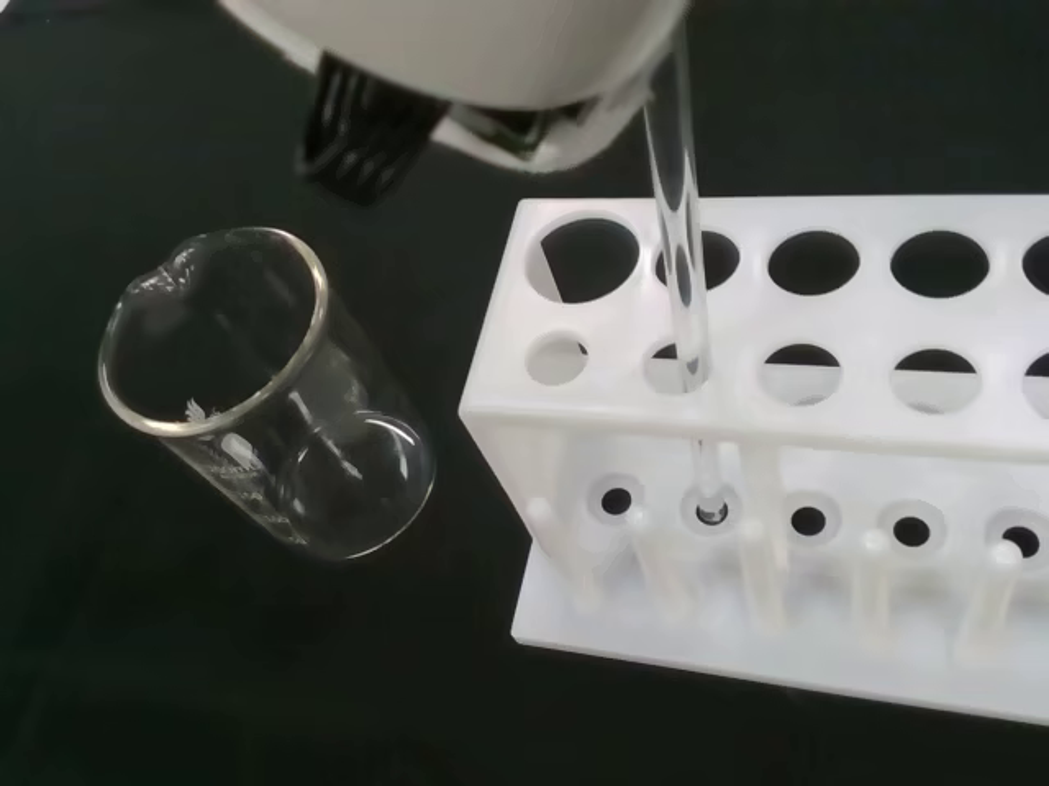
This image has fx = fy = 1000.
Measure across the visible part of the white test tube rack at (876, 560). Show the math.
Actual size ~ 13.2 cm
Edge pixels: (754, 198), (754, 678)
Size in pixels = 678 - 198 = 480 px
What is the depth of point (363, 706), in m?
0.308
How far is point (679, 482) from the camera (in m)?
0.316
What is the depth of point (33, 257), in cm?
46.1
